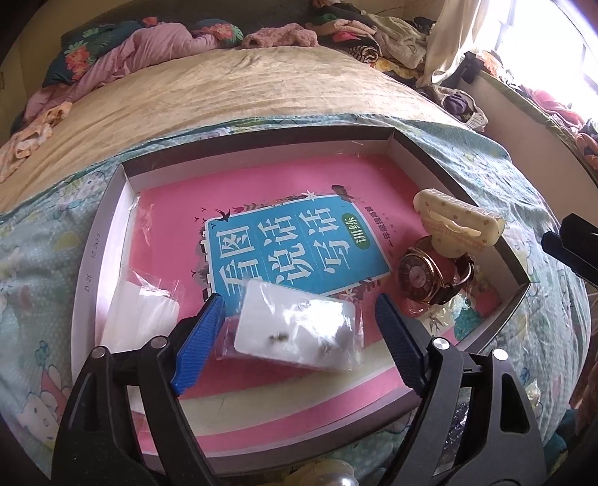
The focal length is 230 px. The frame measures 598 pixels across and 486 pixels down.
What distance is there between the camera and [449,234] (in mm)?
141

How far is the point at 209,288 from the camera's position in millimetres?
133

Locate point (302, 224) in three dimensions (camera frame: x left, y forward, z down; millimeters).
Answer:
(-3, 169, -10)

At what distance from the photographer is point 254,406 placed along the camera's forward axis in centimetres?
9.4

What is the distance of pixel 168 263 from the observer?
0.469 ft

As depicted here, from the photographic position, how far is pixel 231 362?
0.11 m

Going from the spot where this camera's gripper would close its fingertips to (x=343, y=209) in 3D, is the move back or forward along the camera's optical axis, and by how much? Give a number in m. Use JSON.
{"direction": "forward", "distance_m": 0.053}

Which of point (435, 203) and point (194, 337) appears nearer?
point (194, 337)

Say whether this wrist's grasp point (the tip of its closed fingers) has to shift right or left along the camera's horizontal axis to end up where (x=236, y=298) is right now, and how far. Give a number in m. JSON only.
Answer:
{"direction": "left", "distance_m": 0.037}

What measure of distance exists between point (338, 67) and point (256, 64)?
0.885 ft

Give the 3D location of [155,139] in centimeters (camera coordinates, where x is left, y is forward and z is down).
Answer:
(19.0, 24.2, -13.2)

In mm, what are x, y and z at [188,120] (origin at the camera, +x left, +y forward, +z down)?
(159, 276, -170)

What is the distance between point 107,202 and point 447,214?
0.26 meters

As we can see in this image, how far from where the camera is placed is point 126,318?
0.296ft

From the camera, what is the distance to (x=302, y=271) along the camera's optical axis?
14.6 centimetres

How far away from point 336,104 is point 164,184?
0.33 metres

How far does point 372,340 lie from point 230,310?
3.36 inches

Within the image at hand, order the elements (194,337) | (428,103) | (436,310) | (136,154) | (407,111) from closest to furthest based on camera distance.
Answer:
(194,337), (436,310), (136,154), (407,111), (428,103)

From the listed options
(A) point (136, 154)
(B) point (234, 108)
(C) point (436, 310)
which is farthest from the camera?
(B) point (234, 108)

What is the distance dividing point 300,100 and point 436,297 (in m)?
0.38

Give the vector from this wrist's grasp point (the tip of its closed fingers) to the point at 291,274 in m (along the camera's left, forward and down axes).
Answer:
(0.004, 0.014, -0.012)

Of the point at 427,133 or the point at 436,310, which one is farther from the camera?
the point at 427,133

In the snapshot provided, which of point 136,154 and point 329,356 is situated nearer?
point 329,356

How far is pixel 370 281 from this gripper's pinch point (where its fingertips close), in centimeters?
5.2

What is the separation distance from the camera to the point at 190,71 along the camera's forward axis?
51.8cm

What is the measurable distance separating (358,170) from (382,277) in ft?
0.41

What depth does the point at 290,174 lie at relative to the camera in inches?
8.28
